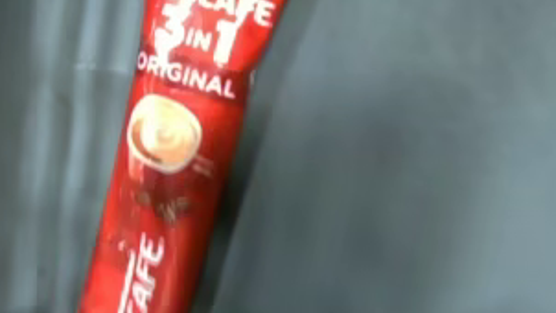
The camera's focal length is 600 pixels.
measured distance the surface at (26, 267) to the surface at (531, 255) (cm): 13.3
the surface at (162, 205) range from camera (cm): 14.4
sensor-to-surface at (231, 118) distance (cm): 14.2
